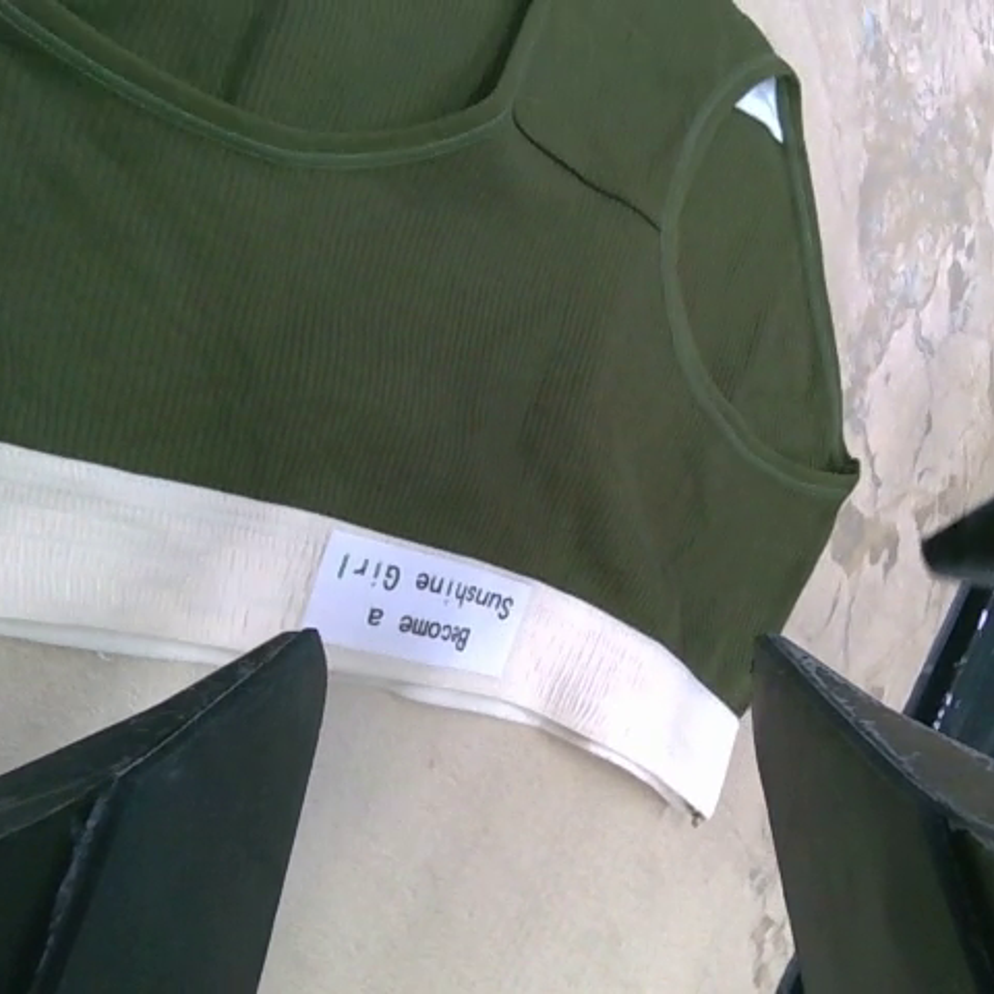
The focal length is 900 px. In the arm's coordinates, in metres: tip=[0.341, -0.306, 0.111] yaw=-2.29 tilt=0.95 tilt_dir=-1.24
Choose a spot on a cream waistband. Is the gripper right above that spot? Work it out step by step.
Cream waistband: at (34, 547)
Going straight down, the gripper lands at: (327, 578)
Error right in the image ≈ -0.064 m
Error up in the image ≈ 0.011 m
Image right, in the arm's axes = (cos(yaw), sin(yaw)) = (cos(-2.29), sin(-2.29)) = (-0.659, -0.752)
Image up, in the arm's axes = (-sin(yaw), cos(yaw)) = (0.752, -0.659)
Move = error right · image right + error up · image up = -0.064 · (-0.659, -0.752) + 0.011 · (0.752, -0.659) = (0.050, 0.041) m
New position = tip + move = (0.341, -0.306) + (0.050, 0.041) = (0.391, -0.265) m
Length of the move = √(0.050² + 0.041²) = 0.065 m
Lined up (within 0.02 m)? 0.065 ≥ 0.02, so no
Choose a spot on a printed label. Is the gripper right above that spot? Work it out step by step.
Printed label: at (411, 605)
Going straight down, the gripper lands at: (327, 578)
Error right in the image ≈ 0.023 m
Error up in the image ≈ -0.009 m
Image right, in the arm's axes = (cos(yaw), sin(yaw)) = (cos(-2.29), sin(-2.29)) = (-0.659, -0.752)
Image up, in the arm's axes = (-sin(yaw), cos(yaw)) = (0.752, -0.659)
Move = error right · image right + error up · image up = 0.023 · (-0.659, -0.752) + (-0.009) · (0.752, -0.659) = (-0.022, -0.011) m
New position = tip + move = (0.341, -0.306) + (-0.022, -0.011) = (0.319, -0.317) m
Length of the move = √((-0.022)² + (-0.011)²) = 0.025 m
Lined up (within 0.02 m)? 0.025 ≥ 0.02, so no
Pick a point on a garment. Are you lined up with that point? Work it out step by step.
Garment: at (423, 319)
Going straight down, the gripper lands at: (327, 578)
Error right in the image ≈ 0.026 m
Error up in the image ≈ 0.068 m
Image right, in the arm's axes = (cos(yaw), sin(yaw)) = (cos(-2.29), sin(-2.29)) = (-0.659, -0.752)
Image up, in the arm's axes = (-sin(yaw), cos(yaw)) = (0.752, -0.659)
Move = error right · image right + error up · image up = 0.026 · (-0.659, -0.752) + 0.068 · (0.752, -0.659) = (0.034, -0.064) m
New position = tip + move = (0.341, -0.306) + (0.034, -0.064) = (0.375, -0.370) m
Length of the move = √(0.034² + (-0.064)²) = 0.072 m
Lined up (within 0.02 m)? 0.072 ≥ 0.02, so no
